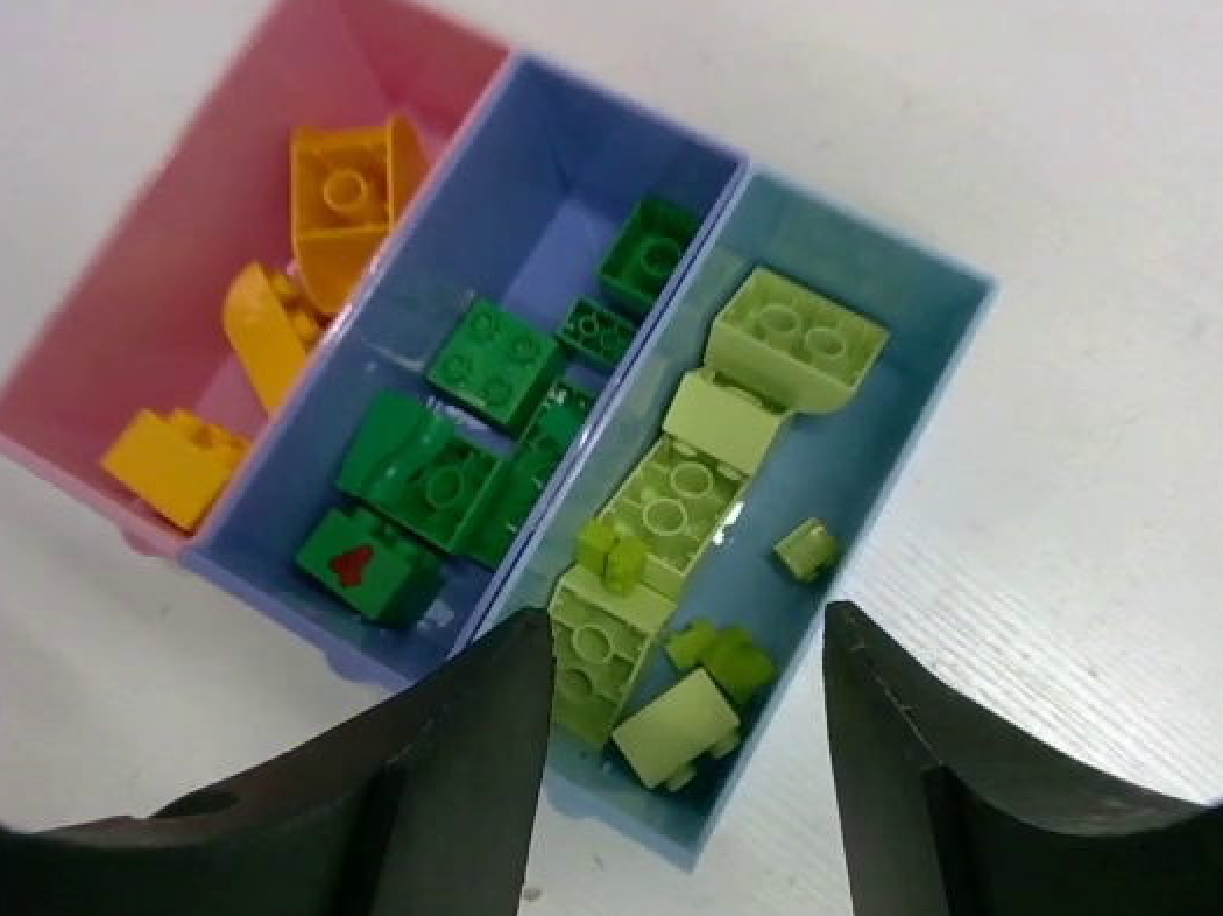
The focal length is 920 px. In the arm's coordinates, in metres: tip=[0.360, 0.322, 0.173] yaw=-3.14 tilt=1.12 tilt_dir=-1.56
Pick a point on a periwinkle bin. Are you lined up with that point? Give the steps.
Periwinkle bin: at (536, 189)
Where the gripper would land, going straight down: (710, 673)
Gap right in the picture ~ -0.056 m
Gap up in the picture ~ 0.156 m
Picture right, in the arm's axes = (cos(yaw), sin(yaw)) = (cos(-3.14), sin(-3.14)) = (-1.000, -0.002)
Picture up, in the arm's axes = (-sin(yaw), cos(yaw)) = (0.002, -1.000)
Move = gap right * picture right + gap up * picture up = -0.056 * (-1.000, -0.002) + 0.156 * (0.002, -1.000) = (0.056, -0.156) m
New position = tip + move = (0.360, 0.322) + (0.056, -0.156) = (0.416, 0.166) m
Distance to move = sqrt(0.056**2 + (-0.156)**2) = 0.166 m
Lined up (within 0.02 m)? 0.166 >= 0.02, so no
